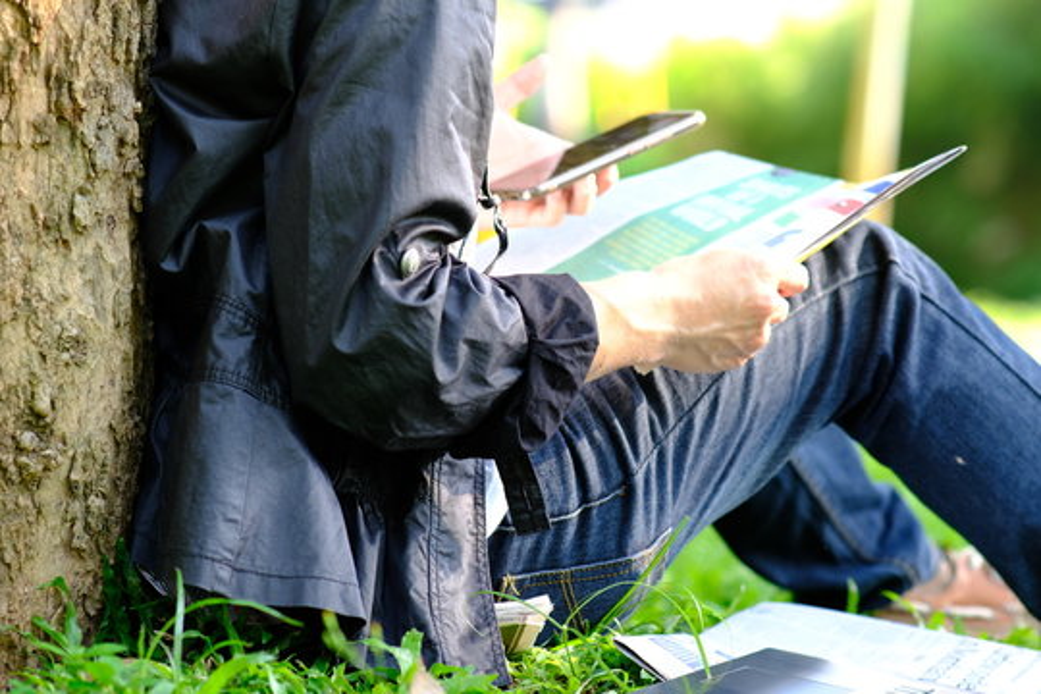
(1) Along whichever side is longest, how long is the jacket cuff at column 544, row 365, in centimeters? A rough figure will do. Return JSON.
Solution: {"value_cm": 12}
